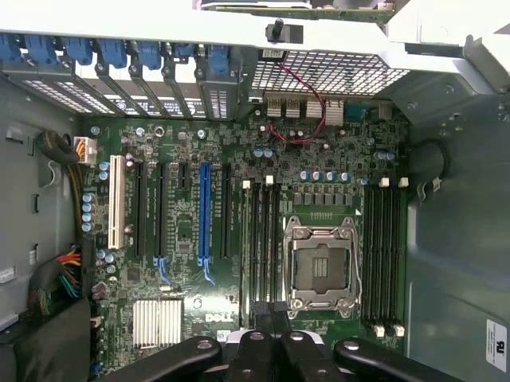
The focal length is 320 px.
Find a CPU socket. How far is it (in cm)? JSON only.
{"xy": [324, 282], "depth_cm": 31.5}
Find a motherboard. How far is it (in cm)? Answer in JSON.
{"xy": [211, 218], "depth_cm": 30.7}
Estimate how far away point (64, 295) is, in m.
0.27
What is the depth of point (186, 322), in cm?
30.6
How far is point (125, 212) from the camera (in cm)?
30.1
